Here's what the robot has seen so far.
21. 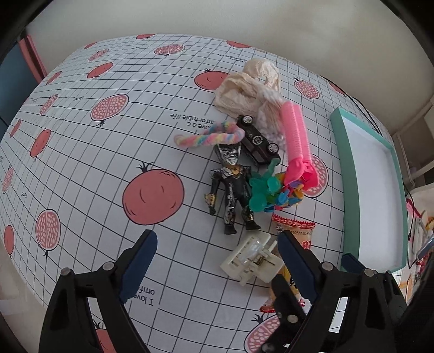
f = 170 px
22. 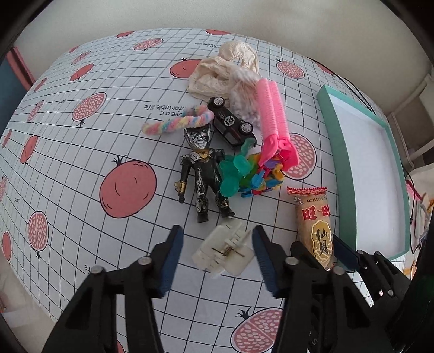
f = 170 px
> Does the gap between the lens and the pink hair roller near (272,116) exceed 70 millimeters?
yes
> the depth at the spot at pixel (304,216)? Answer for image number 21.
Close to 179 millimeters.
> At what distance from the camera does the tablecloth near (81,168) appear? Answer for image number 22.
160 millimeters or so.
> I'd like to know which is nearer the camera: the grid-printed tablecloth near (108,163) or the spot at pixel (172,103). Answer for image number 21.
The grid-printed tablecloth near (108,163) is nearer.
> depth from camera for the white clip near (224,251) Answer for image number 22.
Its depth is about 110 millimeters.
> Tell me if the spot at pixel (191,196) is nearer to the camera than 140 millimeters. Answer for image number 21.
no
